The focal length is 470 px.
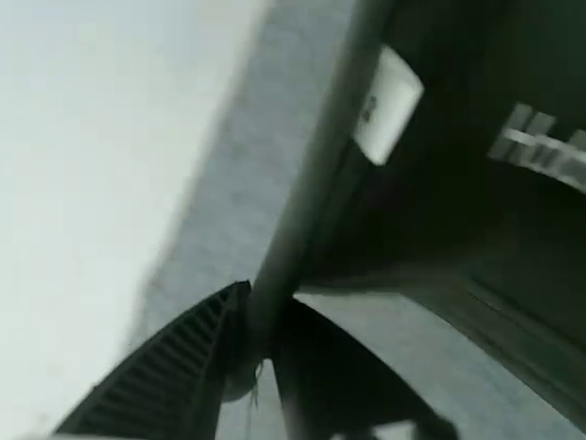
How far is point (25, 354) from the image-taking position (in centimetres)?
30.9

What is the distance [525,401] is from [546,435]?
0.044ft

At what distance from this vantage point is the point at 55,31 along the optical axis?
236 mm

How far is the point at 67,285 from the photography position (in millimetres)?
306

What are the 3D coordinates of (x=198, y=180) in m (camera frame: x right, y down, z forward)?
(-0.065, -0.027, 0.325)

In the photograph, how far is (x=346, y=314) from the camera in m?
0.23

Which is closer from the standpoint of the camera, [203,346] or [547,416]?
[203,346]

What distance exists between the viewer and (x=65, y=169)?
0.27 m

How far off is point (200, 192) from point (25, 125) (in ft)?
0.37

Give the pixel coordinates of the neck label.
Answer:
[386, 115]

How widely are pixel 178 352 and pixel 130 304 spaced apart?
0.872ft

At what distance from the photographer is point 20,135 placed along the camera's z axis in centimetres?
24.6

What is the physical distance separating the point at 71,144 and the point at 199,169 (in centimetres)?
8.5

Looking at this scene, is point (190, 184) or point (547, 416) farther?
point (190, 184)

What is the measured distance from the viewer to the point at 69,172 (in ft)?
0.89

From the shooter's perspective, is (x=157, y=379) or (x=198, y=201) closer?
(x=157, y=379)

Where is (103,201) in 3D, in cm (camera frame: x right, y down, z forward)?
(-11.8, -1.2, 29.4)

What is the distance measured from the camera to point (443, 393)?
0.21 m
